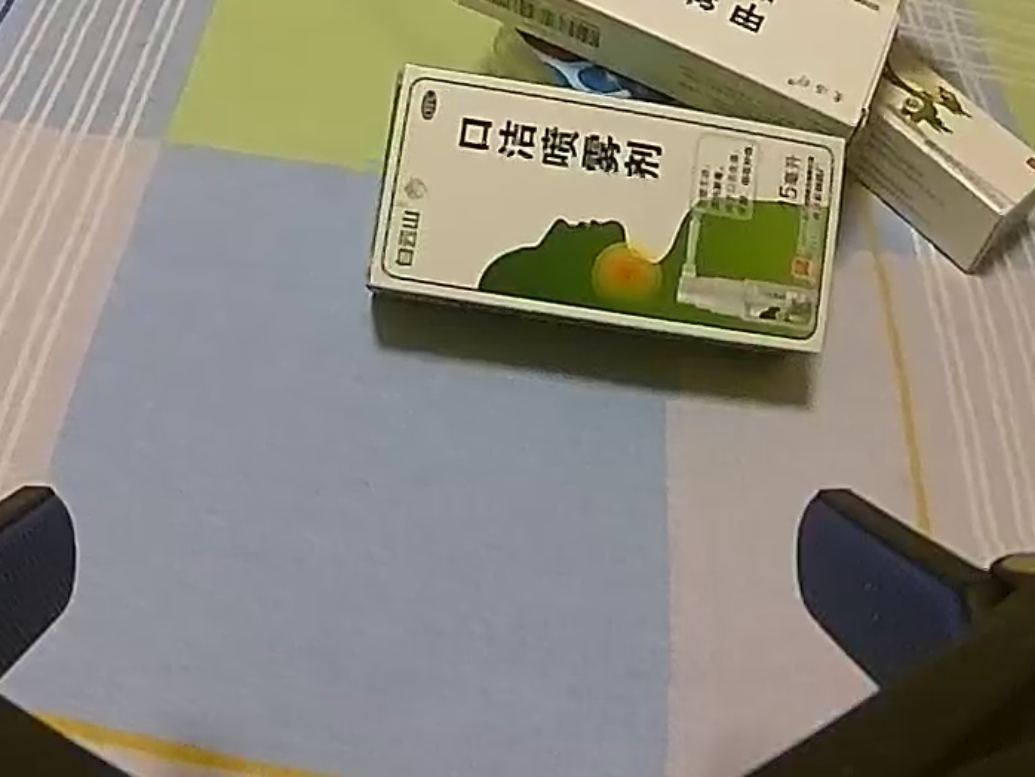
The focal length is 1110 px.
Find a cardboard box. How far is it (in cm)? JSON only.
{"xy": [521, 199], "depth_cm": 27.3}
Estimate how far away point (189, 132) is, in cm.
31.6
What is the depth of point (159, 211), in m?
0.297
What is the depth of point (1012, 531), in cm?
25.7
